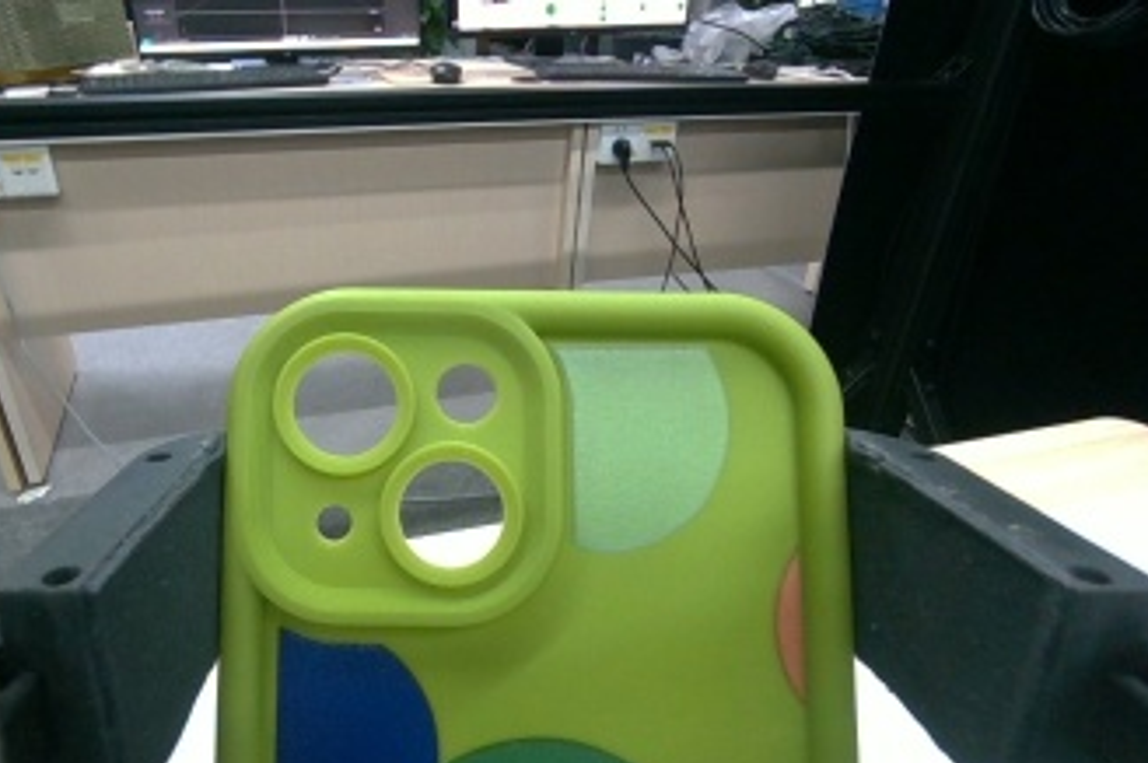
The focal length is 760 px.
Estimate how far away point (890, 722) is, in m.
0.325
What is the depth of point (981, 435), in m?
1.318
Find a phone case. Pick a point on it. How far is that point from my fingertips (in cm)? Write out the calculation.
Where the fingertips would meet: at (529, 470), depth: about 11.4 cm
Phone case: at (561, 673), depth: about 9.0 cm
Ahead = object depth - fingertip depth = 9.0 - 11.4 = -2.4 cm
Right of the fingertips: about 0.2 cm
Down from the fingertips: about 2.3 cm
Total distance = sqrt(ahead^2 + right^2 + down^2) = sqrt((-2.4)^2 + 0.2^2 + 2.3^2) = 3.3 cm
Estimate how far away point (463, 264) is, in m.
1.623
